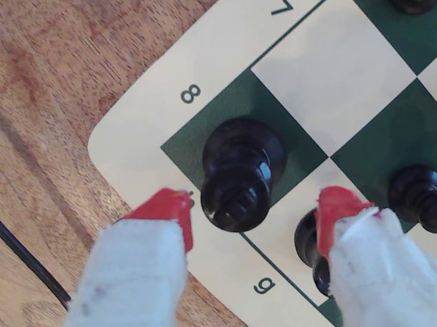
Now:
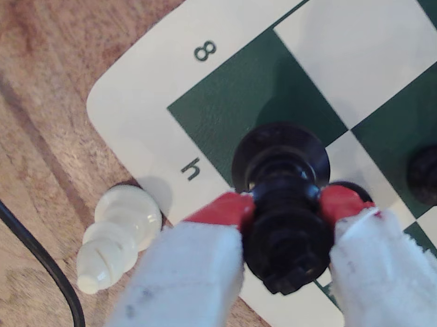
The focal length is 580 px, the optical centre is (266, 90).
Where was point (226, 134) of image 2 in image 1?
hidden
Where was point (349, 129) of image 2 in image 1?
[329, 156]
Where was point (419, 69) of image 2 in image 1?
[389, 96]
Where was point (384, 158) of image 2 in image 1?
[363, 181]
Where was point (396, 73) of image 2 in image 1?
[367, 102]
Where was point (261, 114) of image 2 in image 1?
hidden
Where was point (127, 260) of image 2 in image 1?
hidden
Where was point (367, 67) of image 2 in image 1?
[339, 98]
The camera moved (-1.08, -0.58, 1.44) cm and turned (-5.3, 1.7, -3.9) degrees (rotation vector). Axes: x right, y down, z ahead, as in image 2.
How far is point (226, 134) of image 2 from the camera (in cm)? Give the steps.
Match in image 1: hidden, so can't triangulate
Depth by eye ≈ 16.1 cm
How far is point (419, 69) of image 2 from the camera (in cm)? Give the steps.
Match in image 1: (389, 96)
Lens distortion: too large to triangulate
Depth by eye ≈ 15.9 cm
